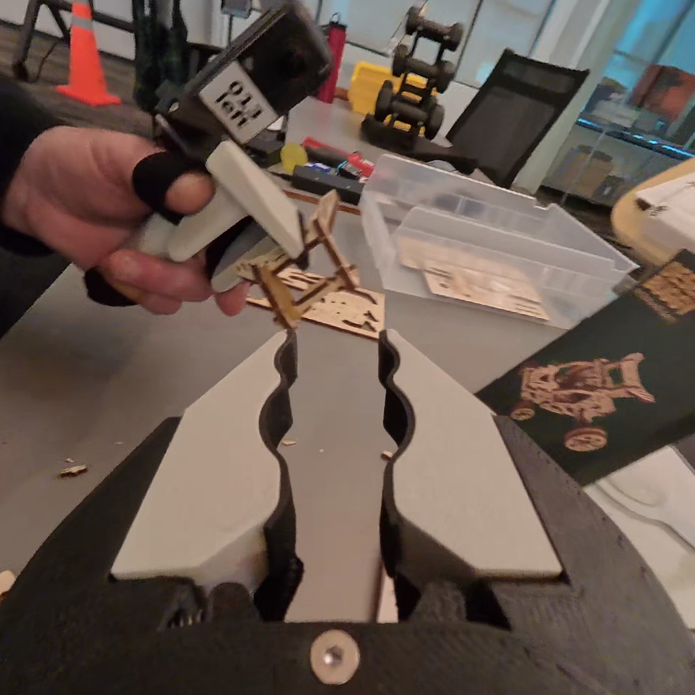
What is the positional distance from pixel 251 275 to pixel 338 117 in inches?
52.64

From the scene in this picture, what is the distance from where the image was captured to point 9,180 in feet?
0.772

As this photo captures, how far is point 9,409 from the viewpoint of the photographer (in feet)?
0.761

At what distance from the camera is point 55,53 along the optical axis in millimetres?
3573

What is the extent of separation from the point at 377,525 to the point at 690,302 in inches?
8.42

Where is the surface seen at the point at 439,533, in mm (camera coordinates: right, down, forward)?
(15, 31, 67)

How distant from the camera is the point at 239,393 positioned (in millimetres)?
99

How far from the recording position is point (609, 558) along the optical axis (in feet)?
0.209

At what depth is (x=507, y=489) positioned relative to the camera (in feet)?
0.247

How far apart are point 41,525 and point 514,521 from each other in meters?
0.219

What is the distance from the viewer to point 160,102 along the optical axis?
0.209 m

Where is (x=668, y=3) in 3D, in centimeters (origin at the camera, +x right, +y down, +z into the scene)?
(307.3, -328.1, 423.7)

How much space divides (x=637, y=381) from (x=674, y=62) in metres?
6.086

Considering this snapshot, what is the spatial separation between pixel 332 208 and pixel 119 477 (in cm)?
13.5

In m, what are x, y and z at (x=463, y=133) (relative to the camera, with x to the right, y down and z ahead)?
(0.461, -0.854, 1.725)

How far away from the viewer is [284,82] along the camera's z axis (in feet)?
0.861

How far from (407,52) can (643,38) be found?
4.934 metres

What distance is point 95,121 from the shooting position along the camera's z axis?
2847 mm
